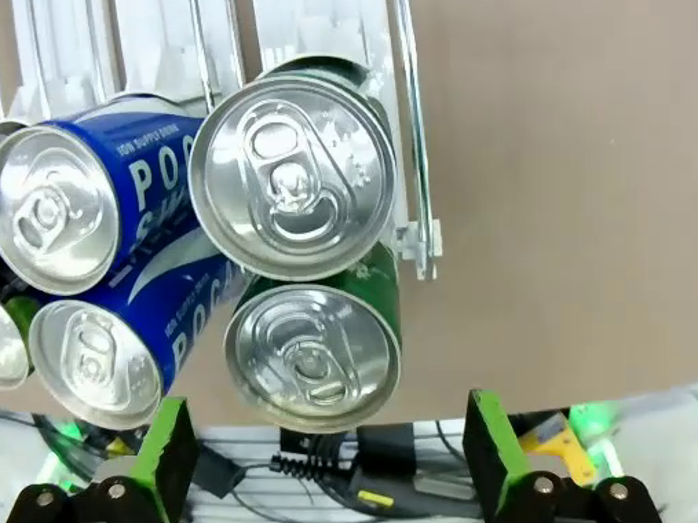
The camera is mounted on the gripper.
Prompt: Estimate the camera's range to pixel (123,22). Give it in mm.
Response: Approx. 225 mm.

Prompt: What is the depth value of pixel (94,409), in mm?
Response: Approx. 154 mm.

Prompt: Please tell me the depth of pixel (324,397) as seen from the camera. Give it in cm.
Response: Approx. 14.4 cm.

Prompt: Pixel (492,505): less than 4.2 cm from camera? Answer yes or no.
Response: No.

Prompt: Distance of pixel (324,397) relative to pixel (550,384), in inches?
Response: Approx. 8.8 in.

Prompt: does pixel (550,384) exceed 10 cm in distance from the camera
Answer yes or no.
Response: Yes.

